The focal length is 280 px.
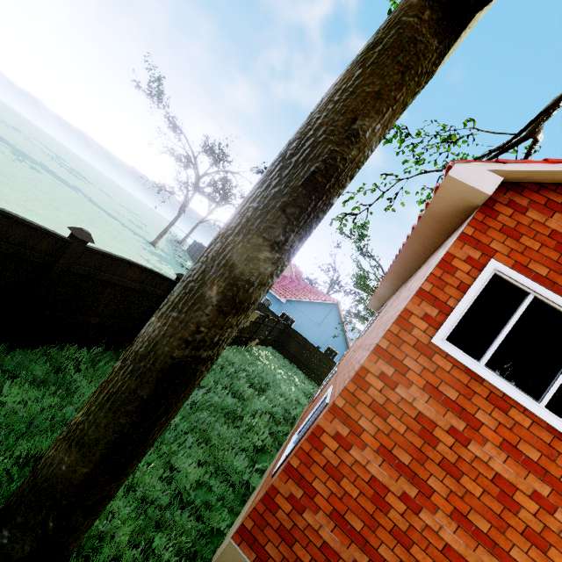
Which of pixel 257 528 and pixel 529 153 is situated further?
pixel 529 153

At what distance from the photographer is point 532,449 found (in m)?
3.29

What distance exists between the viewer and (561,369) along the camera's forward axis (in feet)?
11.3

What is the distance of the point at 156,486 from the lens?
4.50 m

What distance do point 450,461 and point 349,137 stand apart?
12.7 feet

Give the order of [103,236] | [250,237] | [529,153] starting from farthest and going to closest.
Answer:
[103,236]
[529,153]
[250,237]

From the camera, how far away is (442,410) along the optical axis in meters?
3.56

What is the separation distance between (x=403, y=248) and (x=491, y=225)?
2.94 m

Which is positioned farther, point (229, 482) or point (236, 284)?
point (229, 482)

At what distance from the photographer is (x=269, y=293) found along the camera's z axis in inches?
1139

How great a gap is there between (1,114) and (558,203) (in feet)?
198

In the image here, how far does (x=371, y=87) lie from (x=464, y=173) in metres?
2.78

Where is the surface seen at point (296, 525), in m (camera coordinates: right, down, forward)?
(0.20, 3.15, 3.62)

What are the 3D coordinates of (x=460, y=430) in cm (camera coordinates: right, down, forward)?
(222, 185, 347)

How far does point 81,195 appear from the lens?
81.9ft

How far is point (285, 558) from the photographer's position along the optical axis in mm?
3561

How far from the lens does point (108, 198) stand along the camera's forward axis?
131ft

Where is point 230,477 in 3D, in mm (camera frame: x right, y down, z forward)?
(-1082, 4207, 6023)

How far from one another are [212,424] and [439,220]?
684 centimetres

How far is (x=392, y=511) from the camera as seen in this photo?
11.3 feet

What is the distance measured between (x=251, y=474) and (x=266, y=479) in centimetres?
179

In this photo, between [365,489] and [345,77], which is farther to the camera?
[365,489]

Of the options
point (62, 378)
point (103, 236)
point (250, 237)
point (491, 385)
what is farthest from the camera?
point (103, 236)
